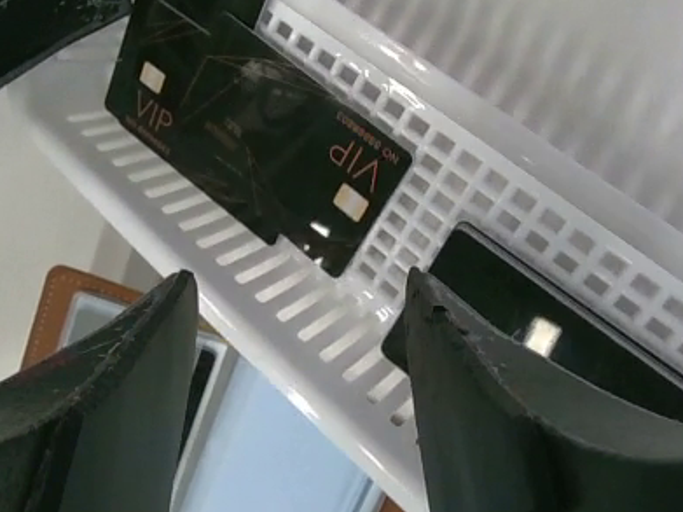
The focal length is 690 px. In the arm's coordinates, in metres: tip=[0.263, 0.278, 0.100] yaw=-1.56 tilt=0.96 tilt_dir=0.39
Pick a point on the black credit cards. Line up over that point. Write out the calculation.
Black credit cards: at (266, 145)
Where the gripper would land: (417, 258)
Offset right in the image ≈ -0.052 m
Offset up in the image ≈ 0.037 m
Image right, in the arm's axes = (cos(yaw), sin(yaw)) = (cos(-1.56), sin(-1.56)) = (0.011, -1.000)
Image up, in the arm's axes = (-sin(yaw), cos(yaw)) = (1.000, 0.011)
Move = offset right × image right + offset up × image up = -0.052 × (0.011, -1.000) + 0.037 × (1.000, 0.011) = (0.036, 0.052) m
Goal = tip + move = (0.263, 0.278) + (0.036, 0.052) = (0.299, 0.330) m
Distance to move = √(0.036² + 0.052²) = 0.063 m
Lined up to begin with (within 0.02 m)? 0.063 ≥ 0.02, so no
